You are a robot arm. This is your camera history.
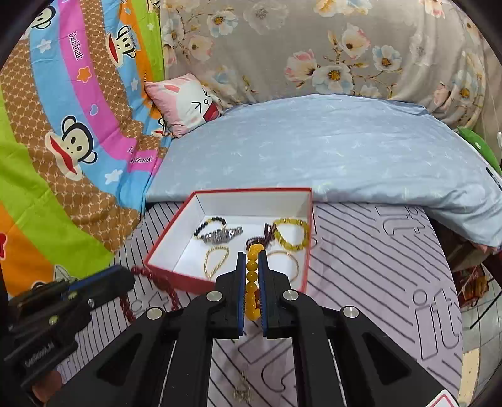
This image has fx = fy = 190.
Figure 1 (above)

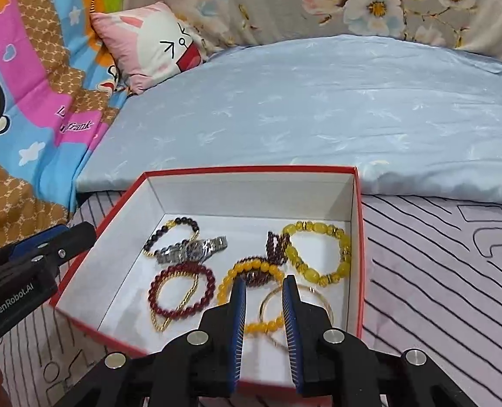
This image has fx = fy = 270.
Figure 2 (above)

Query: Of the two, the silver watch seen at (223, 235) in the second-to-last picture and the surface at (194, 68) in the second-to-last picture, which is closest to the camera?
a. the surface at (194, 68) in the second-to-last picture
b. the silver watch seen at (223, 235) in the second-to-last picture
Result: b. the silver watch seen at (223, 235) in the second-to-last picture
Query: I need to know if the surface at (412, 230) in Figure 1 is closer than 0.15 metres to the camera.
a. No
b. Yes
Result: a. No
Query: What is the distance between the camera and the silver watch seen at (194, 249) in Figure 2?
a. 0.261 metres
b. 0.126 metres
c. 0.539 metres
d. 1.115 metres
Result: a. 0.261 metres
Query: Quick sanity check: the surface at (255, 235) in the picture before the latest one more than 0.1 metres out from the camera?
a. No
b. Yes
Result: b. Yes
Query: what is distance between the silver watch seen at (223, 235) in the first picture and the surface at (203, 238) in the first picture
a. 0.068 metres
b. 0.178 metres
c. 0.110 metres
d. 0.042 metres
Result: d. 0.042 metres
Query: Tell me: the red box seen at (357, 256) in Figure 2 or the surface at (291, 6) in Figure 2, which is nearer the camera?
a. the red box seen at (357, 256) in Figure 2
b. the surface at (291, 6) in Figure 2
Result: a. the red box seen at (357, 256) in Figure 2
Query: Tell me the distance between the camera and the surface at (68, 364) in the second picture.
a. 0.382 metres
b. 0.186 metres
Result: b. 0.186 metres
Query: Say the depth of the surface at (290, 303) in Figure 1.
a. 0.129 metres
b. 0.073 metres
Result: b. 0.073 metres
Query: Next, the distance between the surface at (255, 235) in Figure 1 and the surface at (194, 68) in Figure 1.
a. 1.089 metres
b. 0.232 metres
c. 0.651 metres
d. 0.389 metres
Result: a. 1.089 metres
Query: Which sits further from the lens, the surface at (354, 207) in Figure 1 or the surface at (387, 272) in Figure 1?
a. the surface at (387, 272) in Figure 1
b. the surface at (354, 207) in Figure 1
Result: b. the surface at (354, 207) in Figure 1
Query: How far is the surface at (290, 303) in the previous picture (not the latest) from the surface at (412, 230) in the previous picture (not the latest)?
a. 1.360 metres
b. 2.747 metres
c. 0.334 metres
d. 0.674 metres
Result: c. 0.334 metres
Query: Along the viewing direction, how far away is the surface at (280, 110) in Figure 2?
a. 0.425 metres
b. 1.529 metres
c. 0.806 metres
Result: a. 0.425 metres
